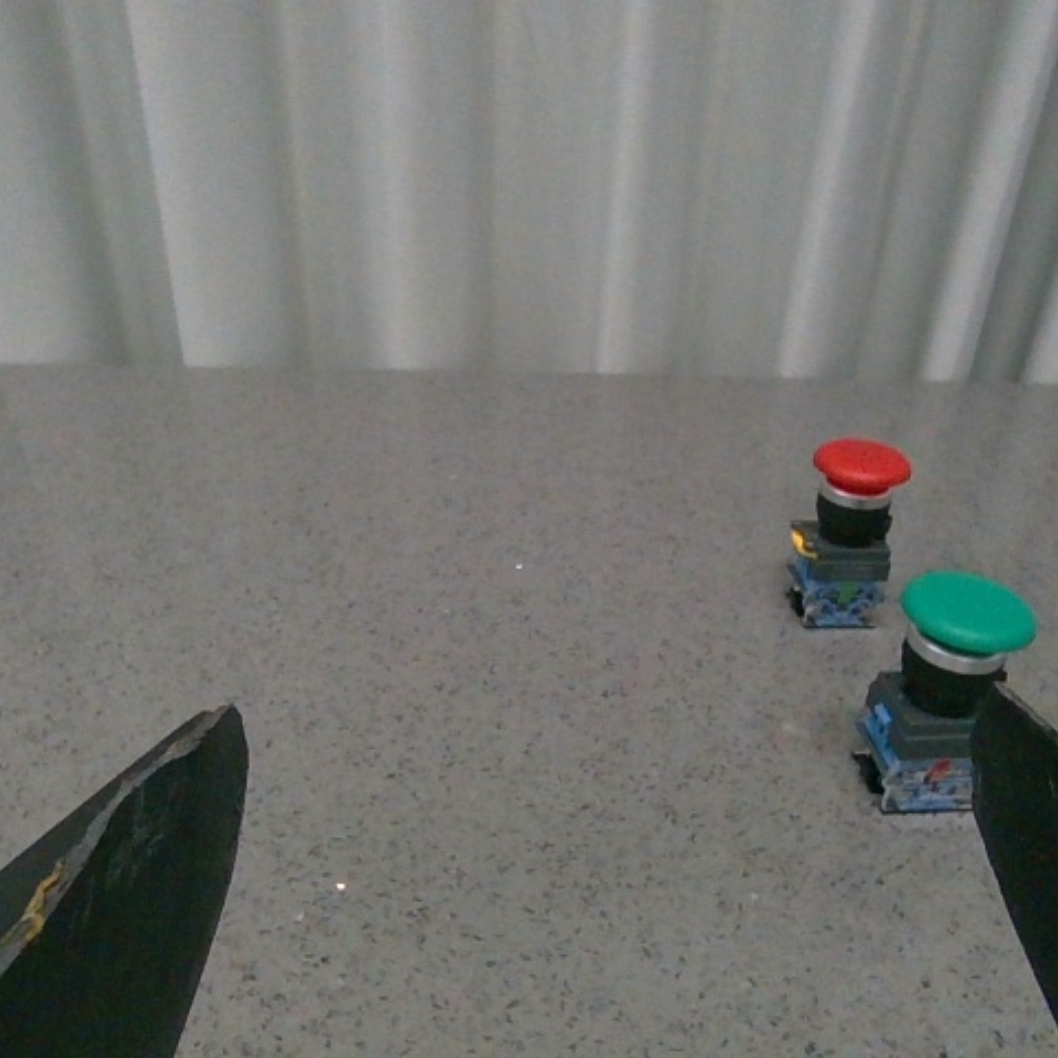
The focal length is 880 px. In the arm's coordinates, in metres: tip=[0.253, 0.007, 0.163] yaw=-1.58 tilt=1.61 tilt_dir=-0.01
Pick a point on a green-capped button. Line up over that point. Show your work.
Green-capped button: at (944, 691)
Where the gripper would land: below the picture
Error right in the picture ≈ 0.129 m
Error up in the picture ≈ 0.141 m
Picture right, in the arm's axes = (cos(yaw), sin(yaw)) = (cos(-1.58), sin(-1.58)) = (-0.009, -1.000)
Picture up, in the arm's axes = (-sin(yaw), cos(yaw)) = (1.000, -0.009)
Move = error right × picture right + error up × picture up = 0.129 × (-0.009, -1.000) + 0.141 × (1.000, -0.009) = (0.140, -0.130) m
Goal = tip + move = (0.253, 0.007) + (0.140, -0.130) = (0.393, -0.123) m
Length of the move = √(0.140² + (-0.130)²) = 0.191 m
Already lined up (within 0.02 m)? 0.191 ≥ 0.02, so no
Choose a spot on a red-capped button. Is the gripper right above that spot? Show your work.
Red-capped button: at (849, 532)
Where the gripper would land: below the picture
Error right in the picture ≈ 0.135 m
Error up in the picture ≈ 0.247 m
Picture right, in the arm's axes = (cos(yaw), sin(yaw)) = (cos(-1.58), sin(-1.58)) = (-0.009, -1.000)
Picture up, in the arm's axes = (-sin(yaw), cos(yaw)) = (1.000, -0.009)
Move = error right × picture right + error up × picture up = 0.135 × (-0.009, -1.000) + 0.247 × (1.000, -0.009) = (0.246, -0.137) m
Goal = tip + move = (0.253, 0.007) + (0.246, -0.137) = (0.499, -0.130) m
Length of the move = √(0.246² + (-0.137)²) = 0.282 m
Lined up (within 0.02 m)? 0.282 ≥ 0.02, so no
